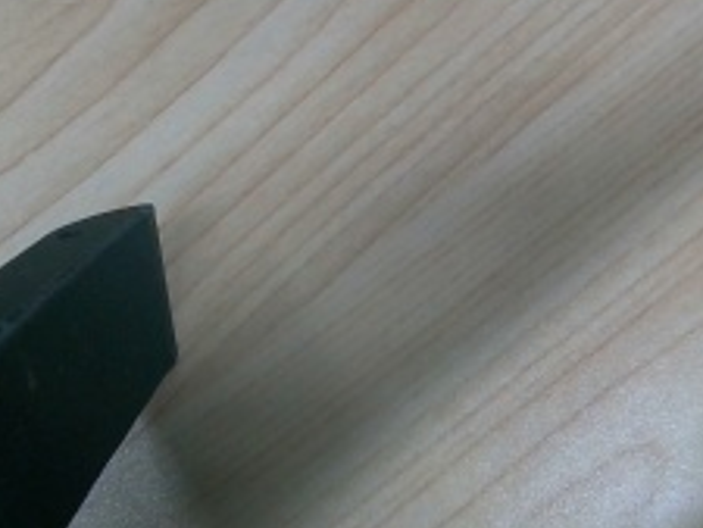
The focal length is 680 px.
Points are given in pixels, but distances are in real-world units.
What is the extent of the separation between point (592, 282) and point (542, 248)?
0.034ft

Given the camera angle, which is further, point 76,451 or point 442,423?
point 442,423

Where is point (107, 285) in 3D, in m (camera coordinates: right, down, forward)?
(-0.027, 0.002, 0.080)

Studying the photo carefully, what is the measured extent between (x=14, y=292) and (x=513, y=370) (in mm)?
73

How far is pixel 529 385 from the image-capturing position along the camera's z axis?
109 mm

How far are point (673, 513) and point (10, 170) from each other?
129 millimetres

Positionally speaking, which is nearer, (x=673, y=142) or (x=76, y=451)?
(x=76, y=451)

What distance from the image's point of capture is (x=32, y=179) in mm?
132

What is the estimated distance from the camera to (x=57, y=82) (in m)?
0.139

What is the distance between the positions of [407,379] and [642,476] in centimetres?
4.0

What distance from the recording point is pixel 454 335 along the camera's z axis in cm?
11.4

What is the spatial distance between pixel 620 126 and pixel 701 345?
0.043 metres

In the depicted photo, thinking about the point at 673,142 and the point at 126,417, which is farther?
the point at 673,142

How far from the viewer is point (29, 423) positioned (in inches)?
2.71

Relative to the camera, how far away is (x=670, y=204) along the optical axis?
117mm

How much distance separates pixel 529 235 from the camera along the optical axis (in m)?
0.118

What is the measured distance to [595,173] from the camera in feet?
0.395

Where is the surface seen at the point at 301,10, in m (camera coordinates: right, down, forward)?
(-0.010, -0.052, 0.139)

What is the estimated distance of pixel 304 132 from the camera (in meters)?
0.130

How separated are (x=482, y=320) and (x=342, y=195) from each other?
0.112ft

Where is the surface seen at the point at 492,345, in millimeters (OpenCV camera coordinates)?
(24, 14, 112)
